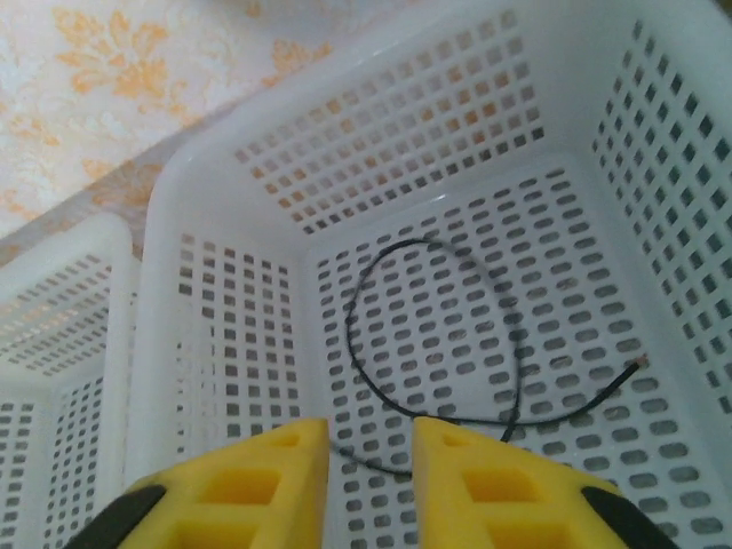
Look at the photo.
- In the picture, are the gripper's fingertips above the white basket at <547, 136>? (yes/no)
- No
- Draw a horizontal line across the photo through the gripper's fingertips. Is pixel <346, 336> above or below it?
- Above
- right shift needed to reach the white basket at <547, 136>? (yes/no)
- Yes
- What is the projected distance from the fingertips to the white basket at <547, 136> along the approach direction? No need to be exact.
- 8 in
